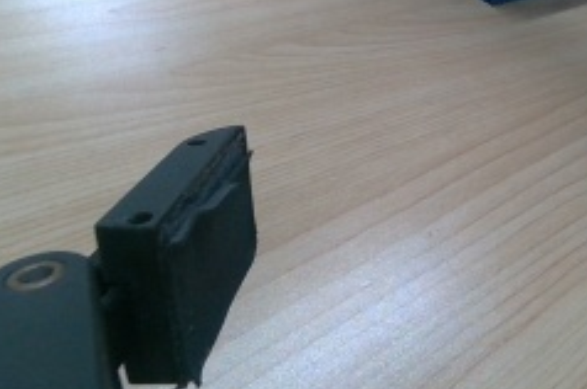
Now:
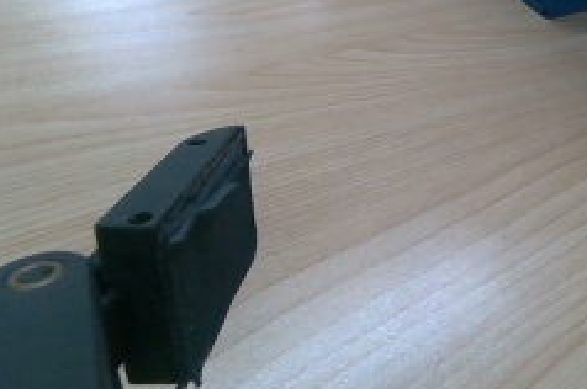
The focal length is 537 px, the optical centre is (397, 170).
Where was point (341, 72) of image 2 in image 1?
[269, 68]
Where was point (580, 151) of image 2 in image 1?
[518, 141]
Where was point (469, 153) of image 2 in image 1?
[400, 148]
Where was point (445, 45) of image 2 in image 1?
[382, 36]
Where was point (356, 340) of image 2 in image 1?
[266, 350]
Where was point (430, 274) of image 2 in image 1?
[350, 276]
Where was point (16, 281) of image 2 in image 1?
on the gripper
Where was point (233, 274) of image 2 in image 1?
on the gripper
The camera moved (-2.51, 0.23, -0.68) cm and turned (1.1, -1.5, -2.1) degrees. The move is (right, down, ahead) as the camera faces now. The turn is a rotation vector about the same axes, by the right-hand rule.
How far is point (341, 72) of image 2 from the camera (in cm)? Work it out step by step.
In image 1: (269, 68)
Lens distortion: small
With the camera's turn undone = (269, 68) rotated by (-1.1, 1.5, 2.1) degrees = (288, 75)
Shift in x = 288 - 341 = -53 px
Pixels from centre = 288 - 397 = -109 px
Depth = (focal length × move right - pixels from centre × move ahead) / shift = (537 × (-2.51) - (-109) × (-0.68)) / (-53) = (-1347.87 - 74.12) / (-53) = -1421.99 / (-53) = 26.8 cm
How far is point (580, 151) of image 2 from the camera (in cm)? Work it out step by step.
In image 1: (518, 141)
Lens distortion: small
With the camera's turn undone = (518, 141) rotated by (-1.1, 1.5, 2.1) degrees = (534, 156)
Shift in x = 534 - 580 = -46 px
Pixels from centre = 534 - 397 = 137 px
Depth = (focal length × move right - pixels from centre × move ahead) / shift = (537 × (-2.51) - 137 × (-0.68)) / (-46) = (-1347.87 - (-93.16)) / (-46) = -1254.71 / (-46) = 27.3 cm
